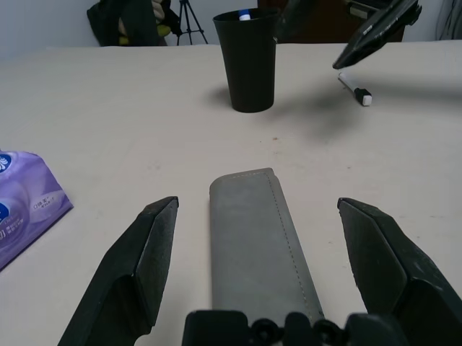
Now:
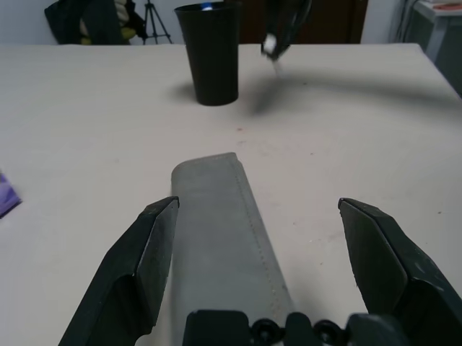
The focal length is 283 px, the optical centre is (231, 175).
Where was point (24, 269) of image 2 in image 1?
[77, 273]
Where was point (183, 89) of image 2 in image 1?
[218, 94]
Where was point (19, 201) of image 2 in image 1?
[71, 206]
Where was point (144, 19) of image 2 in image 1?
[179, 15]
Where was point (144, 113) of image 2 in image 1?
[181, 119]
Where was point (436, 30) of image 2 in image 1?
out of view
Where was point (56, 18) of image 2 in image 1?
[97, 18]
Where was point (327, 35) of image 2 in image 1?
hidden
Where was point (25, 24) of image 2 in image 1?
[70, 25]
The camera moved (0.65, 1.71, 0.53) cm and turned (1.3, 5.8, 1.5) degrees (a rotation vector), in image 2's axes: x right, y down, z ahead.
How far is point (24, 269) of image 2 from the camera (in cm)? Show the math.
Match in image 1: (77, 273)
Lens distortion: small
Without the rotation = (77, 273) rotated by (-1.3, -5.8, -1.5) degrees = (39, 291)
Parallax in y = 291 - 269 = 22 px
Pixels from centre = 291 - 175 = 116 px
Depth = (focal length * move down - pixels from centre * move ahead) / parallax = (283 * 1.71 - 116 * 0.53) / 22 = (483.93 - 61.48) / 22 = 422.45 / 22 = 19.2 cm
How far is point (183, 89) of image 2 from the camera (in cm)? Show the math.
Match in image 1: (218, 94)
Lens distortion: small
Without the rotation = (218, 94) rotated by (-1.3, -5.8, -1.5) degrees = (187, 101)
Parallax in y = 101 - 89 = 12 px
Pixels from centre = 101 - 175 = -74 px
Depth = (focal length * move down - pixels from centre * move ahead) / parallax = (283 * 1.71 - (-74) * 0.53) / 12 = (483.93 - (-39.22)) / 12 = 523.15 / 12 = 43.6 cm
